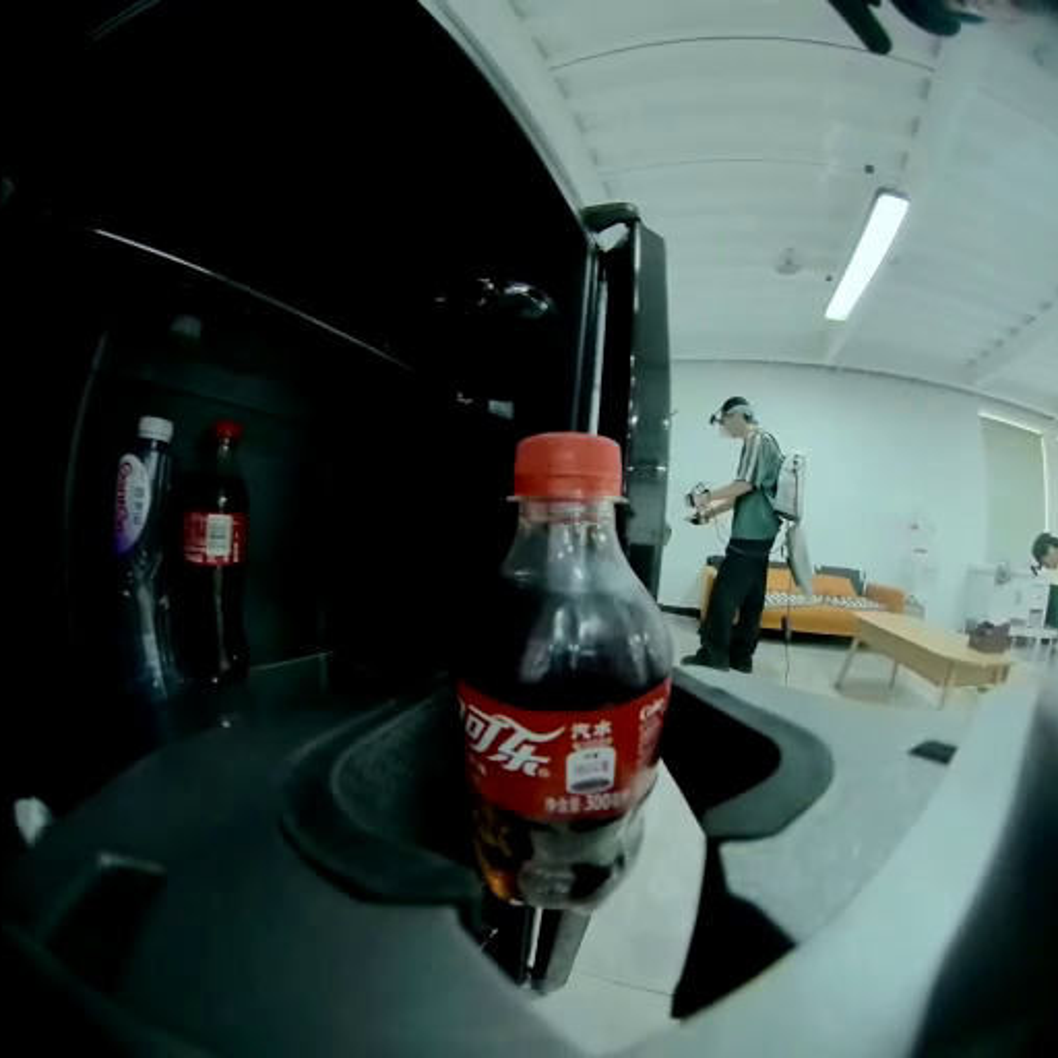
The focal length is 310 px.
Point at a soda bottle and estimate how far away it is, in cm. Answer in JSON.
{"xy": [567, 660], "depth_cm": 6.7}
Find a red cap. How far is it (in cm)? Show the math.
Location: (556, 463)
Endpoints: (568, 432), (568, 496)
Size in the image = 496 - 432 = 64 px
Physical size ≈ 1.7 cm
Depth = focal length · physical size / size in the image = 310 · 1.7 / 64 = 8.2 cm
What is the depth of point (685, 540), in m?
3.014
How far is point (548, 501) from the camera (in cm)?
7.8
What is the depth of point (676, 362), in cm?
312.1
